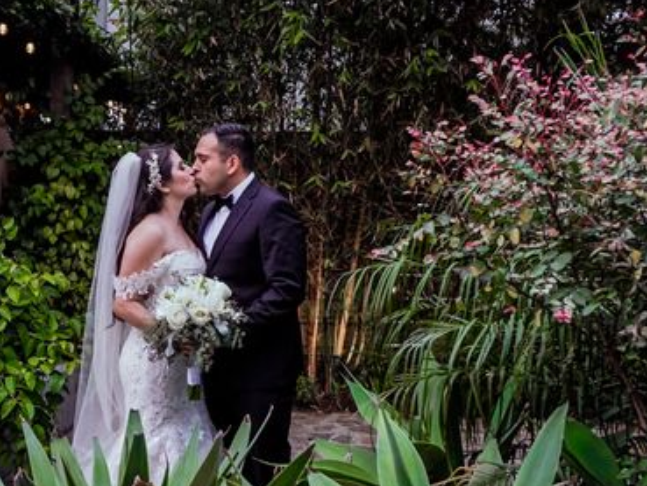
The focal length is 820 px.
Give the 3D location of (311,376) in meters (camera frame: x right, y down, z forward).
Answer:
(-0.09, 0.95, 5.87)

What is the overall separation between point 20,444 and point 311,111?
10.8ft

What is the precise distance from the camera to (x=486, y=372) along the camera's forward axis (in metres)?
2.25

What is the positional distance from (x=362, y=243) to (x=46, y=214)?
2178 millimetres

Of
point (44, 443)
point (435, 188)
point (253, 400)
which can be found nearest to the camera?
point (435, 188)

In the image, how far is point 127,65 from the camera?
5974mm

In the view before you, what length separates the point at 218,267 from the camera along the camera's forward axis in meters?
3.07

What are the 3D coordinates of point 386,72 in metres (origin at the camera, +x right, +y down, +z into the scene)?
(0.42, -1.15, 5.71)

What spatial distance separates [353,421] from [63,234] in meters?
2.28

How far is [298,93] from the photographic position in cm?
589

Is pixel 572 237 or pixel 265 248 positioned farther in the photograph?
pixel 265 248

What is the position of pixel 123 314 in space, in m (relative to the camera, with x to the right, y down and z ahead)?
(-0.75, 0.27, 3.03)

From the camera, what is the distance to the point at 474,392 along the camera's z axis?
213 cm

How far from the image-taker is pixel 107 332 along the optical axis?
11.0ft

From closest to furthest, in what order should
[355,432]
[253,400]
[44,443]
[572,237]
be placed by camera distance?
[572,237] → [253,400] → [44,443] → [355,432]

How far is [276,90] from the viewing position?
19.2 feet

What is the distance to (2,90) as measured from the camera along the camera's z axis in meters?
5.65

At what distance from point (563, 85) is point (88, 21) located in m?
3.87

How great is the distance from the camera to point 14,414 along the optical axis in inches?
128

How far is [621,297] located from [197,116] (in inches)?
181

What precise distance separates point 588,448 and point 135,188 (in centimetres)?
212

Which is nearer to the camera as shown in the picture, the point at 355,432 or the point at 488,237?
the point at 488,237

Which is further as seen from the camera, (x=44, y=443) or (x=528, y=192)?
(x=44, y=443)
